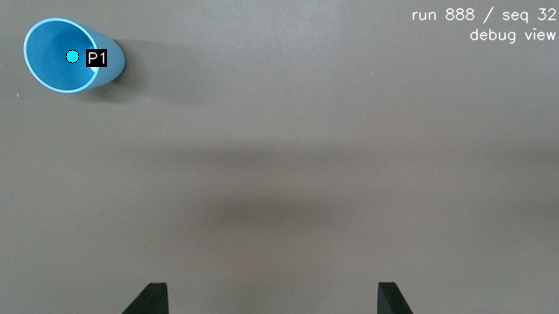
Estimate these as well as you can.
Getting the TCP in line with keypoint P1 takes 0.278 m left and 0.163 m up.
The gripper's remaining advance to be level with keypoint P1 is 0.303 m.
